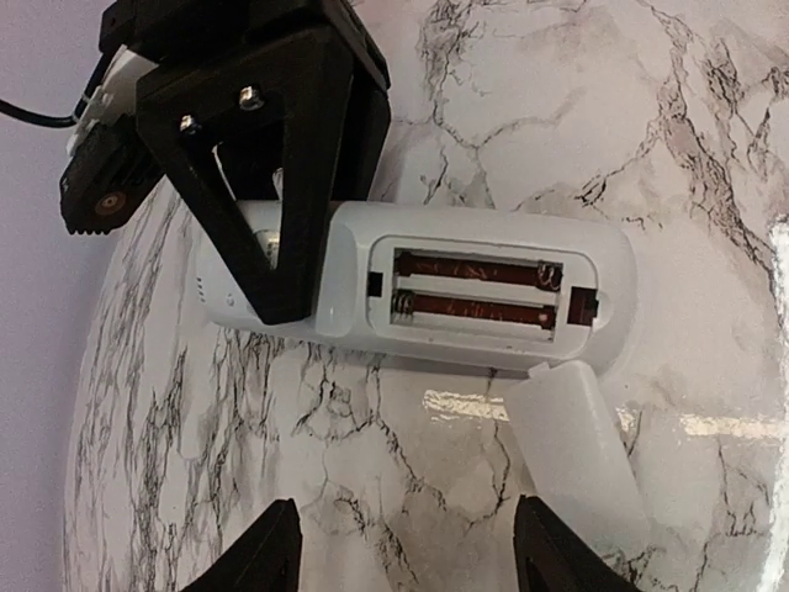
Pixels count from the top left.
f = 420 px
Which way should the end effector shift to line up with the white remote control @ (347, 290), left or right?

Left.

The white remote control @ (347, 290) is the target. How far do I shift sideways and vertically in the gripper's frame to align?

0.02 meters to the left, then 0.04 meters up.

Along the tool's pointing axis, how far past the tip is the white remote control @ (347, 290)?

0.04 meters.

